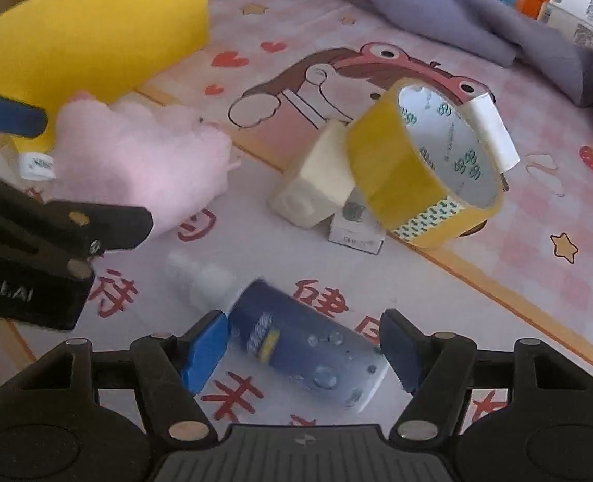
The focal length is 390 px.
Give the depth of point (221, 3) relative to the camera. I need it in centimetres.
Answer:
41 centimetres.
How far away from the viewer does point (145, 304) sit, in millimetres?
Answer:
196 millimetres.
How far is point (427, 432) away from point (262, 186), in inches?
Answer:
8 inches.
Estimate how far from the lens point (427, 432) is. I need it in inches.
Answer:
2 inches.
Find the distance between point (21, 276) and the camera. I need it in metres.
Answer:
0.07 metres.
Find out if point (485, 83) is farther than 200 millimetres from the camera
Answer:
Yep.
